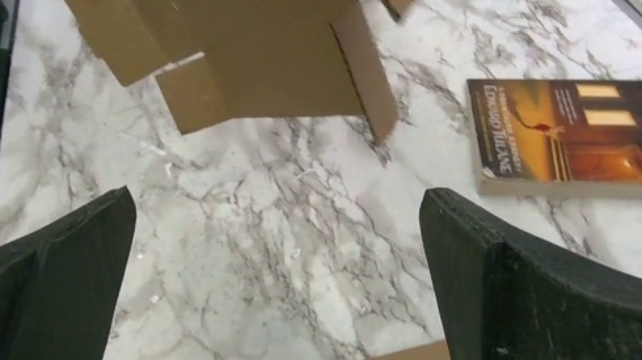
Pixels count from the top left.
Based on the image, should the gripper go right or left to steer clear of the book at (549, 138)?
Left.
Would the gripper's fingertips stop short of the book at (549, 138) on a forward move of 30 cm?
No.
